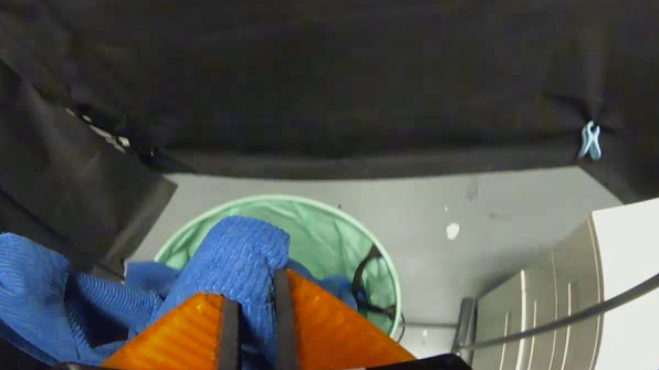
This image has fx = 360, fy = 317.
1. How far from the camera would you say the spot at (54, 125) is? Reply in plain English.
I'd say 77.4 centimetres.
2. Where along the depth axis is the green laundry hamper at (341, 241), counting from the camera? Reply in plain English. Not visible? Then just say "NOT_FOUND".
66.3 centimetres, roughly.
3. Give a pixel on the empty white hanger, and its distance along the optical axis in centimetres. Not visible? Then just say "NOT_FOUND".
NOT_FOUND
